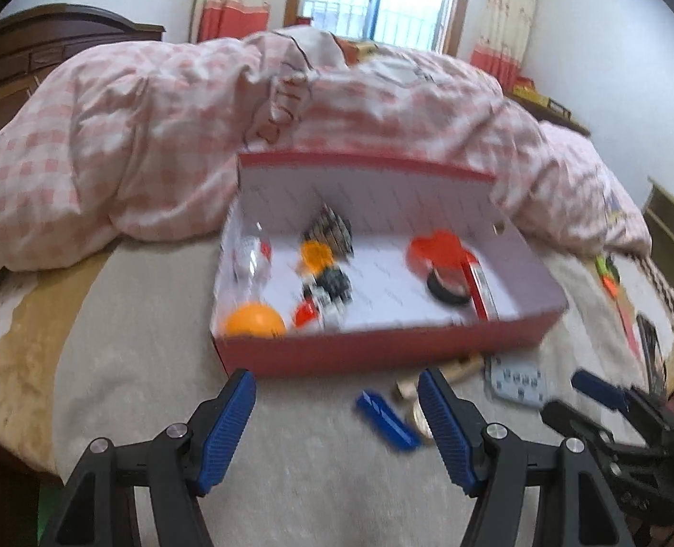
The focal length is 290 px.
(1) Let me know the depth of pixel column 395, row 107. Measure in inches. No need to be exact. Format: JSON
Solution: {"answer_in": 11}
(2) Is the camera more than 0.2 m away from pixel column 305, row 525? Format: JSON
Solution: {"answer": false}
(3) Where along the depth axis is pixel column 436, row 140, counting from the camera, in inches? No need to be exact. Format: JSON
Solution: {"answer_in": 11}
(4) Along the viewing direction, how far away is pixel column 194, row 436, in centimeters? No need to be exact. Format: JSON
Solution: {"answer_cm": 7}
